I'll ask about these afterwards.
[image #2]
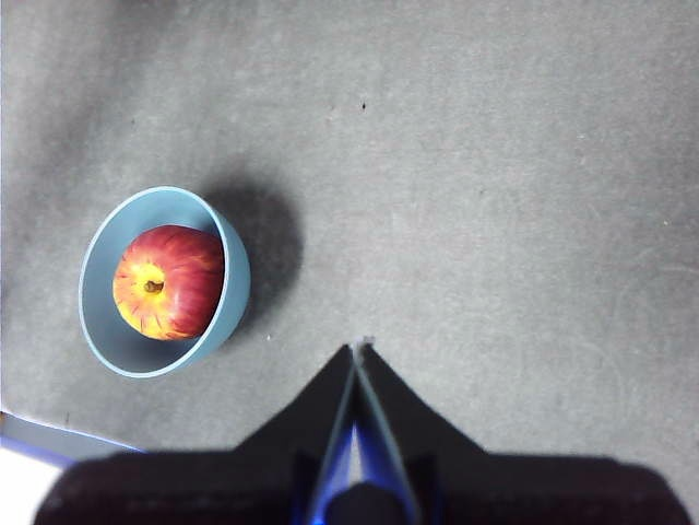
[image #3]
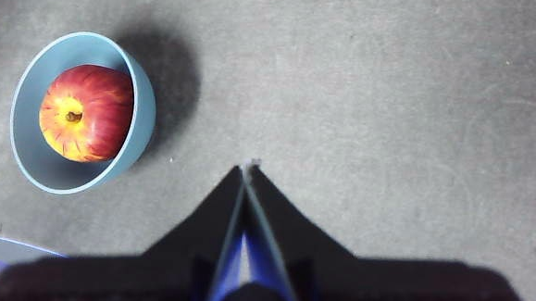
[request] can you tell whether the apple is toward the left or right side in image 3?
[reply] left
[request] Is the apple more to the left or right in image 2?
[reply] left
